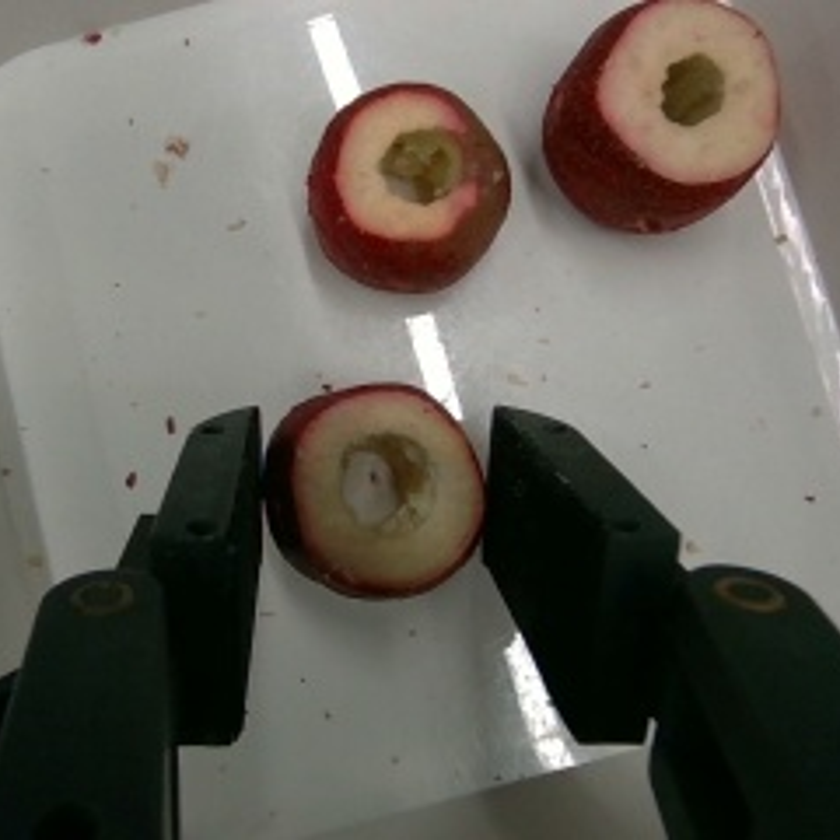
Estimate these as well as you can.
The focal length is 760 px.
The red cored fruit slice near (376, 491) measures 1in across.
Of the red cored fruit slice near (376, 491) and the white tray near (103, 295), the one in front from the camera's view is the red cored fruit slice.
